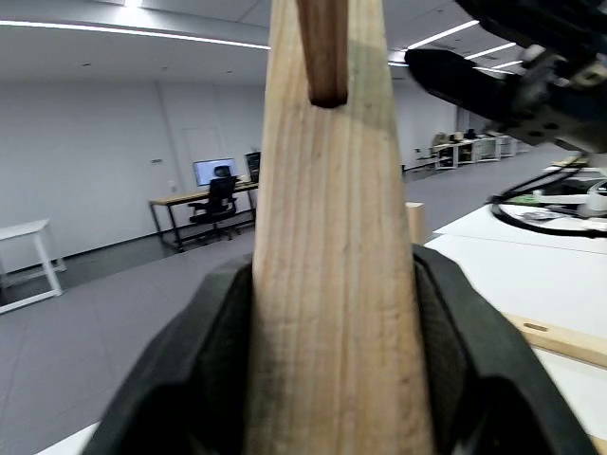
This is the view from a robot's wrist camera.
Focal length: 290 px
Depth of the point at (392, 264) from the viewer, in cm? Approximately 7.3 cm
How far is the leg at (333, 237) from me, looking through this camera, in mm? Approximately 76 mm
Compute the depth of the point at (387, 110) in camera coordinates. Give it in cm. Approximately 8.9 cm
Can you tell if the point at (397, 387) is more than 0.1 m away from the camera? No
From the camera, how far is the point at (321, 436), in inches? Approximately 2.5 in
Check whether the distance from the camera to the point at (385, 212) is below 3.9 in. Yes
